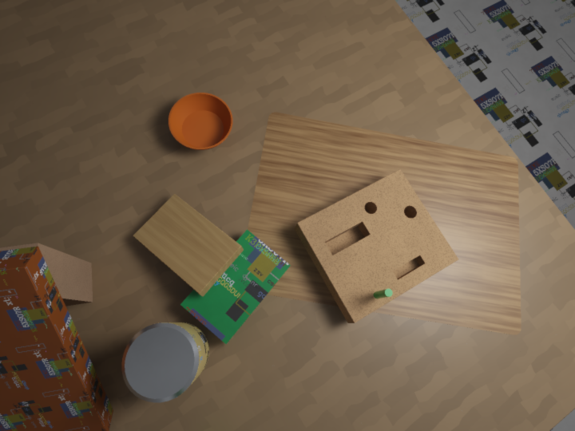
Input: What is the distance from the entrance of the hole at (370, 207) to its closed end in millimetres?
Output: Roughly 32 mm
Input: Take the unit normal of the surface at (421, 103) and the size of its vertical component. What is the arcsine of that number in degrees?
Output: Roughly 90 degrees
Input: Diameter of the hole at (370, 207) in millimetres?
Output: Roughly 17 mm
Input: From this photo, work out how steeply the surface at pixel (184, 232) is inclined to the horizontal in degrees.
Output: Roughly 13 degrees
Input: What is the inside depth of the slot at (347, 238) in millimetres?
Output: Roughly 24 mm
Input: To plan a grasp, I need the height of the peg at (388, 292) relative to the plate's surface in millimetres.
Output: Roughly 43 mm
